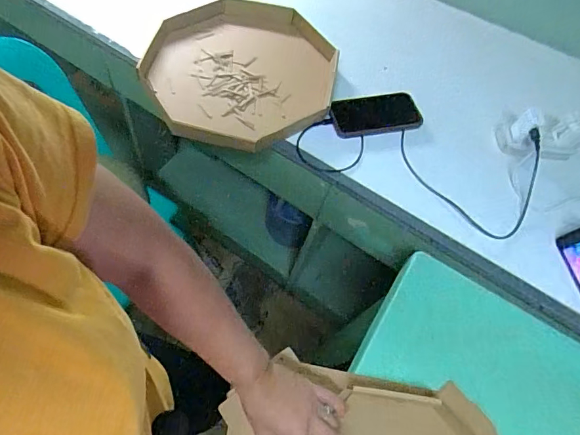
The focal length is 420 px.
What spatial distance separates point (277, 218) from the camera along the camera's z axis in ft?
4.035

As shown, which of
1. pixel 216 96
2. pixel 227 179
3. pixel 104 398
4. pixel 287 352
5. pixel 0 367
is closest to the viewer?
pixel 0 367

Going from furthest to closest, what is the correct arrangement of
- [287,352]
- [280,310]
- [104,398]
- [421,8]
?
[280,310] > [421,8] > [287,352] > [104,398]

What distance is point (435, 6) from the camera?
1033 millimetres

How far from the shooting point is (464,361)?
652mm

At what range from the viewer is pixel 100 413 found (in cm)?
20.5

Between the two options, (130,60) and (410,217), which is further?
(130,60)

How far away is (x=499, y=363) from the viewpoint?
0.653 meters

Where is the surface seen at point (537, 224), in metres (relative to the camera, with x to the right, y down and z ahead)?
(0.380, 0.006, 0.732)

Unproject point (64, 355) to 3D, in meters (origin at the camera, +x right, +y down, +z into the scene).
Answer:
(-0.105, 0.064, 0.187)

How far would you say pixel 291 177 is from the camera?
2.631 ft

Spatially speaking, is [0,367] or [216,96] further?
[216,96]

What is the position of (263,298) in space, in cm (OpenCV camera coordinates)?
(-9.3, 25.0, 136.4)

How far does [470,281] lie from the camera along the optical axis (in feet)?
2.291

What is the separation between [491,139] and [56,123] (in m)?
0.743

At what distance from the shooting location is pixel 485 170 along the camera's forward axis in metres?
0.776

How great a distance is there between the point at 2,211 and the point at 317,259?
3.708 ft

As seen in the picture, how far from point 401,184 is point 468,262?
0.500 feet

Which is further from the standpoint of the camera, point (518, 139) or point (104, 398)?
point (518, 139)

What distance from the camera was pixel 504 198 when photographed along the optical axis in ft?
2.461

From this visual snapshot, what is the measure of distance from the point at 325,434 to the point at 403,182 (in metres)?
0.400

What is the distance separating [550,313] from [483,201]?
0.613 feet

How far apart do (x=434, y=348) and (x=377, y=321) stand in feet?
0.274
